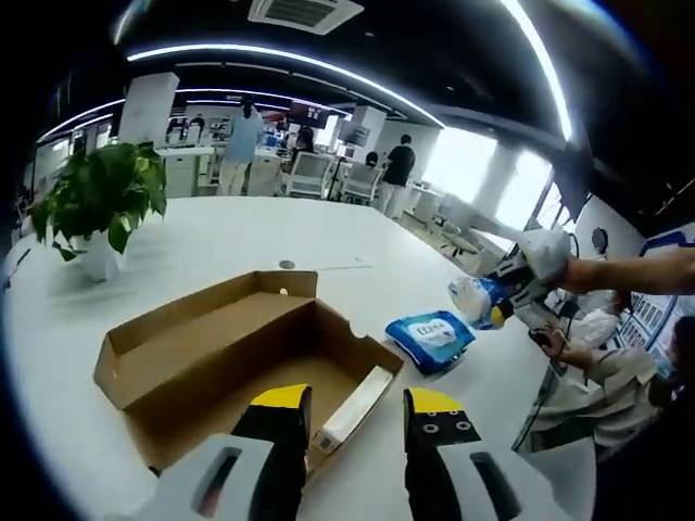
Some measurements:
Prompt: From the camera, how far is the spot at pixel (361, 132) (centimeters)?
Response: I'd say 303.4 cm.

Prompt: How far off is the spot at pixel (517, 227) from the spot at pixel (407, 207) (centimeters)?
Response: The distance is about 217.6 cm.

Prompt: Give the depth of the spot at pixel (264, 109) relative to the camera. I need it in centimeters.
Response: It's 443.5 cm away.

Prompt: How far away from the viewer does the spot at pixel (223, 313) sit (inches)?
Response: Around 12.1 in.

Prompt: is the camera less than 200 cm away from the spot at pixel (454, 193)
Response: No

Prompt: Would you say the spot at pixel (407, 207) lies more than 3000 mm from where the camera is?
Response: Yes

